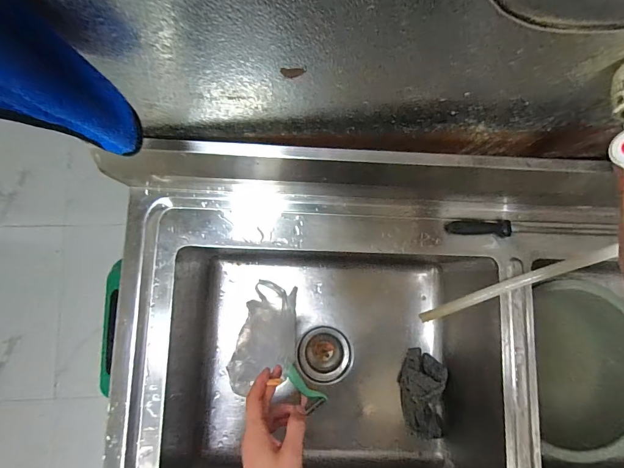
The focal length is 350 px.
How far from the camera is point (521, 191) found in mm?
557

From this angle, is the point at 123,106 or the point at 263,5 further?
the point at 123,106

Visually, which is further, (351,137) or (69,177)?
(69,177)

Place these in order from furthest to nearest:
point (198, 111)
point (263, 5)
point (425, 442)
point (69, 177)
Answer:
1. point (69, 177)
2. point (425, 442)
3. point (198, 111)
4. point (263, 5)

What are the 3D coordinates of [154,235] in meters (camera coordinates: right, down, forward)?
(-0.238, 0.002, 0.532)

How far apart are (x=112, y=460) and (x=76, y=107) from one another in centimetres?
46.8

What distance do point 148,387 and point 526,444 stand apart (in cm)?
55.8

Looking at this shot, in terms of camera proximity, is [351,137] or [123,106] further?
[351,137]

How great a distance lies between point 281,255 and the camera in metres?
0.793

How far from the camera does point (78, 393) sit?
1291 mm

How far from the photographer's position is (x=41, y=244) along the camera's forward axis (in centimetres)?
134.1

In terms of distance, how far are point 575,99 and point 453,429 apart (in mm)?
625

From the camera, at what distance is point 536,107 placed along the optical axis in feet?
1.330

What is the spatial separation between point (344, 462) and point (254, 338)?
0.313 meters

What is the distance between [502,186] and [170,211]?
0.527 m

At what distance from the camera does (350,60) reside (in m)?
0.307

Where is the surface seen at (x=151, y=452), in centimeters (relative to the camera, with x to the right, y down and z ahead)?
(-22.6, 30.7, 49.4)

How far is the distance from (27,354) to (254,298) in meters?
1.057

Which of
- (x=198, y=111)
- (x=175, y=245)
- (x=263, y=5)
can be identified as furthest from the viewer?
(x=175, y=245)

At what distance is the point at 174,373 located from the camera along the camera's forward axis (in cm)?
53.8

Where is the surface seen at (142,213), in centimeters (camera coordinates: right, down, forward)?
(-25.5, -3.1, 52.8)

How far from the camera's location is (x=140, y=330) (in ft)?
1.686

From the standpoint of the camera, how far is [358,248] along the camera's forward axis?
54.8cm
